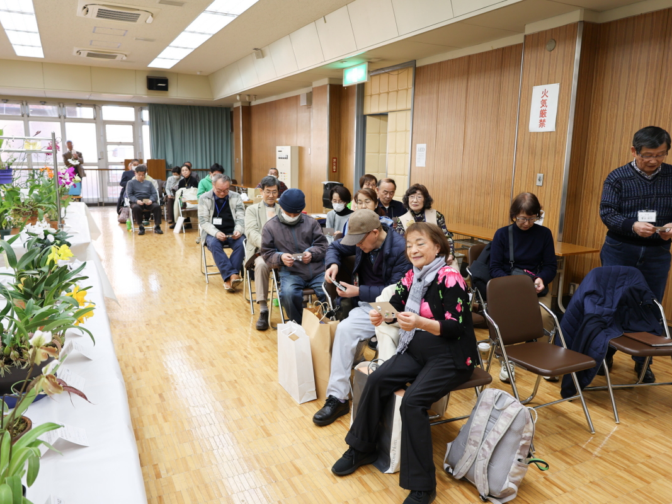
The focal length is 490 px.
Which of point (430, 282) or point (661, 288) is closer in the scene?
point (430, 282)

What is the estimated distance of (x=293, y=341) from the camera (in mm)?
3180

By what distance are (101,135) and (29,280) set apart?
14.5 meters

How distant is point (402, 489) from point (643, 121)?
4.18 meters

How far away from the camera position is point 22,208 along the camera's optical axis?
4.02m

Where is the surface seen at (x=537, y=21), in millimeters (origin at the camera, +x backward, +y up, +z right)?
(-5323, 2472, 2157)

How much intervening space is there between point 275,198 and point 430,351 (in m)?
3.00

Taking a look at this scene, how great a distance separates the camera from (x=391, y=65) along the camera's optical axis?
8.00 meters

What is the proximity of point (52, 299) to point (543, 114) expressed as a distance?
5021 millimetres

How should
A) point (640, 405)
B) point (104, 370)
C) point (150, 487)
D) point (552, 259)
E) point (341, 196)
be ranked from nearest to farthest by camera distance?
1. point (104, 370)
2. point (150, 487)
3. point (640, 405)
4. point (552, 259)
5. point (341, 196)

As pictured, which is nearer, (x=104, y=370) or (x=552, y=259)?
(x=104, y=370)

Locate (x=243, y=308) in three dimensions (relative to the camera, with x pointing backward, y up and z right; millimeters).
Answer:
(-5354, -612, -1007)

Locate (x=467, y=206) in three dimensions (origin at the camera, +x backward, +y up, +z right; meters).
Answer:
(-6.79, 0.62, 1.80)

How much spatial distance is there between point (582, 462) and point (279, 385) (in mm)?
1935

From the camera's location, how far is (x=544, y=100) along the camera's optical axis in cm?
531

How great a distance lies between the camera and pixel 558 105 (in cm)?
516

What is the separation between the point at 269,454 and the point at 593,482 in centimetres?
169

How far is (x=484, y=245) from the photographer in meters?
4.56

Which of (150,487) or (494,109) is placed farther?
(494,109)

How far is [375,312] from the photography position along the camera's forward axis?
8.55ft

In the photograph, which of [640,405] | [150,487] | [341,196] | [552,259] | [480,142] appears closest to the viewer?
[150,487]

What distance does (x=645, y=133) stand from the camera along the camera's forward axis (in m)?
3.47

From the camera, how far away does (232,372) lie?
375 cm
